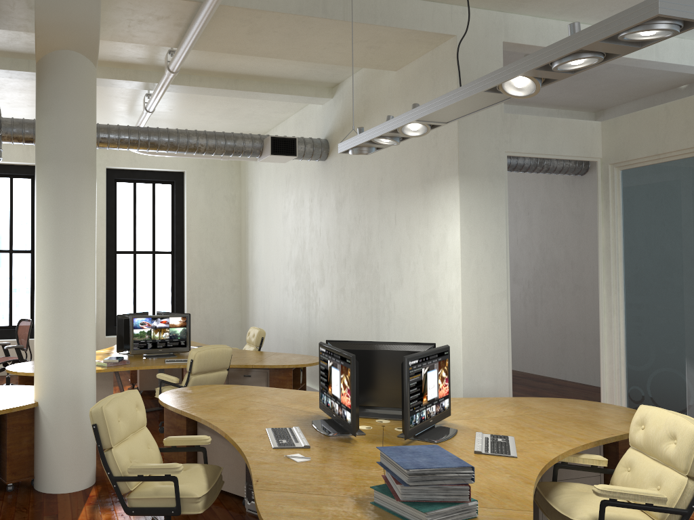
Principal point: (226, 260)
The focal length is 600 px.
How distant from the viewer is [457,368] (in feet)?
19.2

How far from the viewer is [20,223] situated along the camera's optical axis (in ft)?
58.4

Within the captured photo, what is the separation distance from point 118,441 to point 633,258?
5458 mm

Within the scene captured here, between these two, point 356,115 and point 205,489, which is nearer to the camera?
point 205,489

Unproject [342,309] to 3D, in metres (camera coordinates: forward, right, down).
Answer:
(8.12, 1.56, 0.67)

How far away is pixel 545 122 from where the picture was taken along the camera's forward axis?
6.14 meters

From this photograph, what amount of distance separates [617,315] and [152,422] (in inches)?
208

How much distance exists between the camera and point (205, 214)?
1225 cm

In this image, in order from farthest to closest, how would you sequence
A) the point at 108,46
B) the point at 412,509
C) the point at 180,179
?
the point at 180,179, the point at 108,46, the point at 412,509

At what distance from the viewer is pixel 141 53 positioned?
23.3 feet

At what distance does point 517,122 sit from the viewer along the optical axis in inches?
238

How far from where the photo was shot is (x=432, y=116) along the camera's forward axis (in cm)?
415

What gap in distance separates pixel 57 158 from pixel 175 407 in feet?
7.50

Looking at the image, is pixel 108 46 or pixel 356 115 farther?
pixel 356 115

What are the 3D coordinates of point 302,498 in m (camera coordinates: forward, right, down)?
(2.82, 0.36, 1.12)

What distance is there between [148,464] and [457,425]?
7.13ft

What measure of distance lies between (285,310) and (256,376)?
277cm

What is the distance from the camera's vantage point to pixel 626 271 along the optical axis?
6147mm

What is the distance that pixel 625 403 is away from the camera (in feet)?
20.1

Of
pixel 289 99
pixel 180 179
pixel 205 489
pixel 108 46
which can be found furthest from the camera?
pixel 180 179

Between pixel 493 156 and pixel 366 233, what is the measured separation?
1924 millimetres

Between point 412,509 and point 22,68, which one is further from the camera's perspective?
point 22,68

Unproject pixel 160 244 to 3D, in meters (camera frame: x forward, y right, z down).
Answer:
(20.25, -2.22, -0.54)
